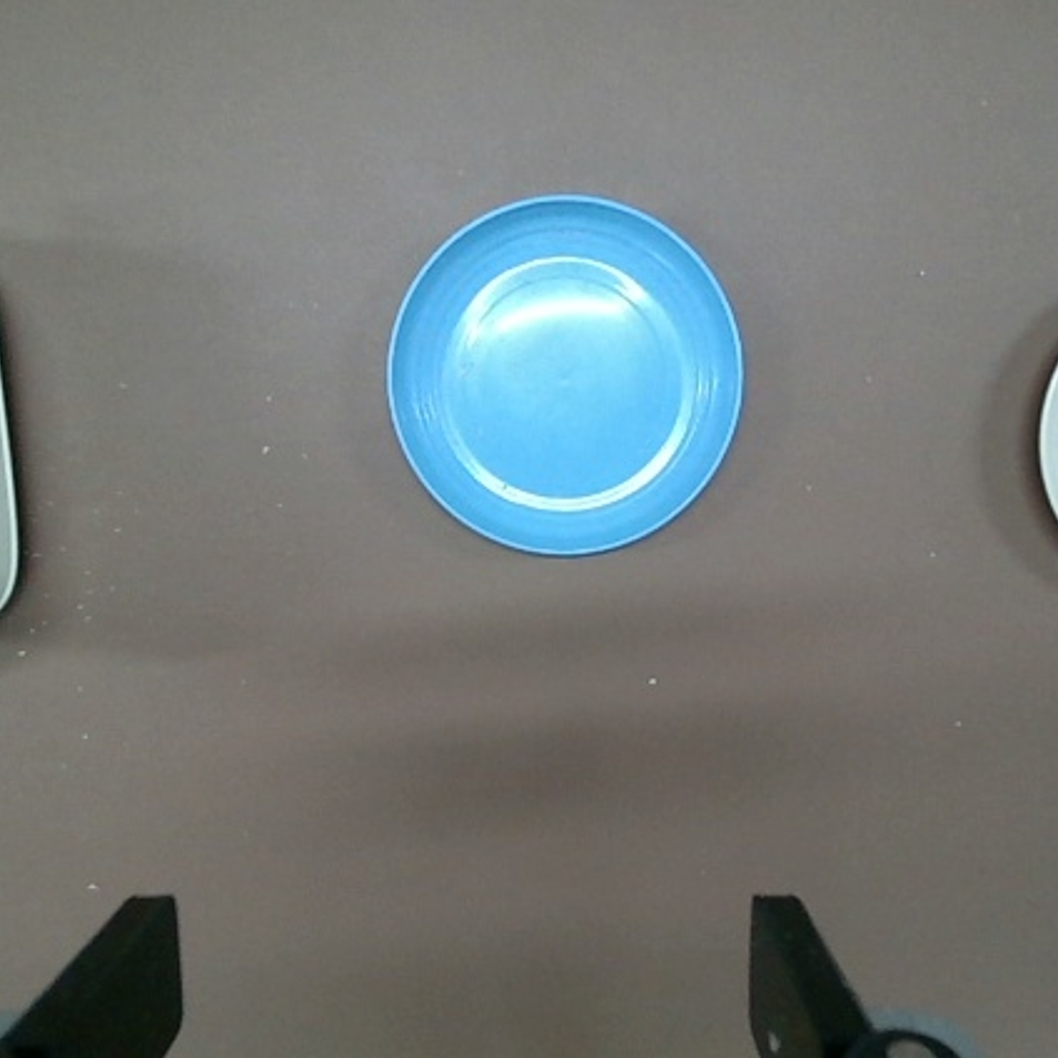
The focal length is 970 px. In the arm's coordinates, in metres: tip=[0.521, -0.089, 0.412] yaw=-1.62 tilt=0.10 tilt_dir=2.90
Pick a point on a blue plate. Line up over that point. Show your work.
Blue plate: pixel (562, 353)
Spot straight below the gripper: (524, 525)
Gap right in the picture ≈ 0.024 m
Gap up in the picture ≈ 0.099 m
Picture right, in the arm's axes = (cos(yaw), sin(yaw)) = (cos(-1.62), sin(-1.62)) = (-0.049, -0.999)
Picture up, in the arm's axes = (-sin(yaw), cos(yaw)) = (0.999, -0.049)
Move = gap right × picture right + gap up × picture up = 0.024 × (-0.049, -0.999) + 0.099 × (0.999, -0.049) = (0.098, -0.029) m
New position = tip + move = (0.521, -0.089) + (0.098, -0.029) = (0.619, -0.118) m
Distance to move = √(0.098² + (-0.029)²) = 0.102 m
Lined up already (within 0.02 m)? 0.102 ≥ 0.02, so no
